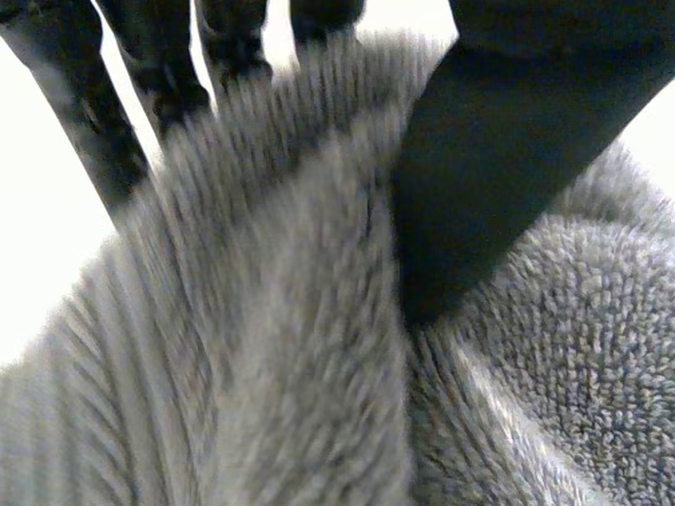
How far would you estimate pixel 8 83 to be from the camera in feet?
1.450

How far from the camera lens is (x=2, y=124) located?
17.43 inches

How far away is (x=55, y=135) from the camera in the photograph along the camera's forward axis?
0.458m

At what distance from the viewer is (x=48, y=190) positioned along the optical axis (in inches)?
18.11

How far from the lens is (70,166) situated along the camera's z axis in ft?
1.524

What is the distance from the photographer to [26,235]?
456 mm
